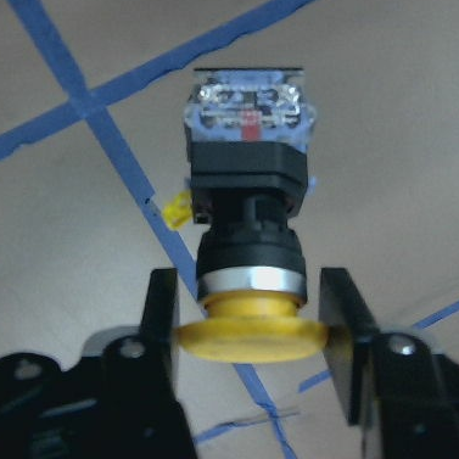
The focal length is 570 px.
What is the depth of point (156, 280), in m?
0.147
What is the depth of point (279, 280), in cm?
13.8
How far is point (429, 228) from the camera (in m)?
0.319
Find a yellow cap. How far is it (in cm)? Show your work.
Position in the image: (253, 325)
Edges: (185, 326), (324, 326)
Size in pixels = 324 - 185 = 139 px
Physical size: about 3.4 cm
Distance = focal length * physical size / size in pixels = 570 * 3.4 / 139 = 13.9 cm
